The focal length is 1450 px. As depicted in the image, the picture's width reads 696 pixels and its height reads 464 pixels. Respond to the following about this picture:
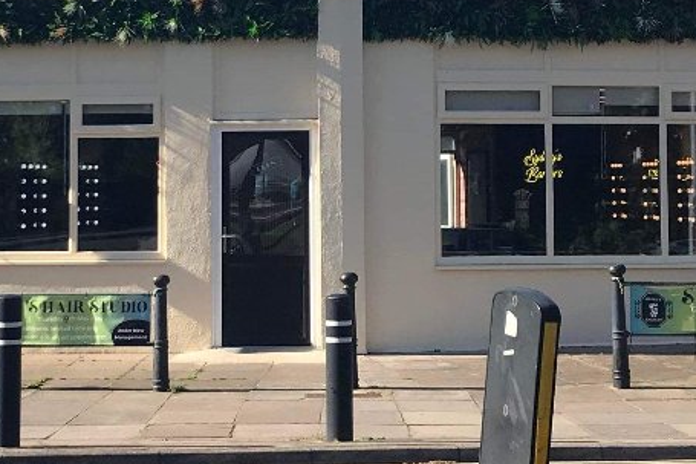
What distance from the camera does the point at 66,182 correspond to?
1583 cm

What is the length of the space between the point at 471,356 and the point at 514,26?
3596mm

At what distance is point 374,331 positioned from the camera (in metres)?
15.8

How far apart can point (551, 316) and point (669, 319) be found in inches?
338

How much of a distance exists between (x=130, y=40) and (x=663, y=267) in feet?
20.9

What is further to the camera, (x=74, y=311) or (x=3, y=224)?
(x=3, y=224)

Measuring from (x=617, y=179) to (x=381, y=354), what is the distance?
3.28 meters

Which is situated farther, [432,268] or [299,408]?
[432,268]

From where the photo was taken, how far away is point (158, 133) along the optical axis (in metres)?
15.8

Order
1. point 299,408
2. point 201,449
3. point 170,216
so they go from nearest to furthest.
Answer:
point 201,449 < point 299,408 < point 170,216

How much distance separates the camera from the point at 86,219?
15.8 metres

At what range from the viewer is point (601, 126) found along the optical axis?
1624cm

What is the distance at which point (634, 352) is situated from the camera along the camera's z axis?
52.3ft

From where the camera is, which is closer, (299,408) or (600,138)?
(299,408)

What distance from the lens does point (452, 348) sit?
15913mm

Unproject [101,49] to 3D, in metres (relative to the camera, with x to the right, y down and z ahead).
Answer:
(-2.72, -2.00, 15.77)

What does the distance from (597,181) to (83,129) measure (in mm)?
5718

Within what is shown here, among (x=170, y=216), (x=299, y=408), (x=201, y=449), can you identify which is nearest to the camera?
(x=201, y=449)

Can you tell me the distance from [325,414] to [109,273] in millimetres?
4799

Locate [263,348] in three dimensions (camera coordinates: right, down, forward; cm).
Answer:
(-92, 125, 1583)

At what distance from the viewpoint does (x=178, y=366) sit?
1483 centimetres

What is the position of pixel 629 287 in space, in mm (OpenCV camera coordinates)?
(2607, 500, 13677)

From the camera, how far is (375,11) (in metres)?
15.7
